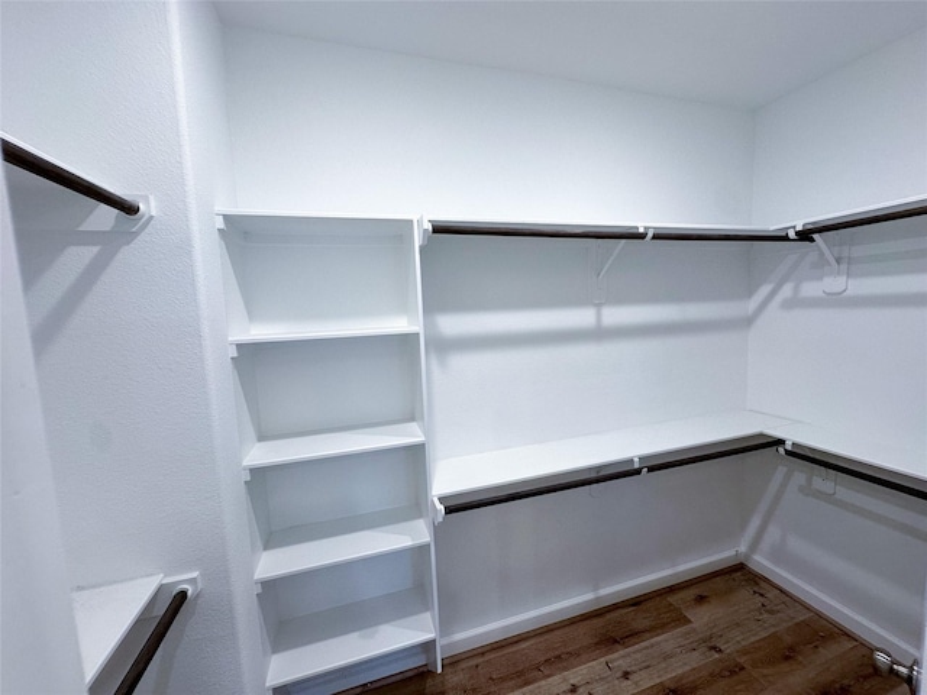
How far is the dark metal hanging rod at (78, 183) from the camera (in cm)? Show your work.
Endpoints: (0, 147), (138, 215)
True size ≈ 28.0 cm
Apparent size = √((138 - 0)² + (215 - 147)²) = 154 px
Focal length ≈ 370 px
Depth = focal length · true size / apparent size = 370 · 28.0 / 154 = 67.3 cm
